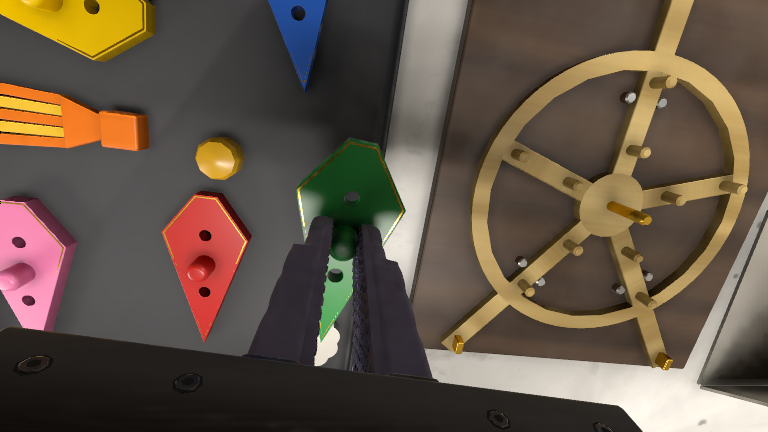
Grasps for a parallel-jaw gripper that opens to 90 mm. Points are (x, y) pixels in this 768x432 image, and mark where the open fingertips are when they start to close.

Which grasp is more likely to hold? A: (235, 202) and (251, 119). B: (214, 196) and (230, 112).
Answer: B

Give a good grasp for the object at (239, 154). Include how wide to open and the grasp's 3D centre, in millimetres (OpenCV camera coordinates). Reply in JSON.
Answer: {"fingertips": [[204, 123], [242, 187]], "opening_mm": 51, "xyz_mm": [-116, -43, 265]}

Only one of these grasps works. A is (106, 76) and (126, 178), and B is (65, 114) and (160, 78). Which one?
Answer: A

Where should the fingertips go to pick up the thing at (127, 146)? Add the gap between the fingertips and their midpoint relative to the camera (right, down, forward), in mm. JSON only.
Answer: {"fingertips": [[94, 127], [164, 132]], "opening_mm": 46, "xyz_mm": [-178, -60, 255]}

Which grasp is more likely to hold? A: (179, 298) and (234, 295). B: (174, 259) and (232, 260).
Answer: B

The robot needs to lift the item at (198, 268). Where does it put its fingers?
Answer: [[182, 249], [224, 279]]

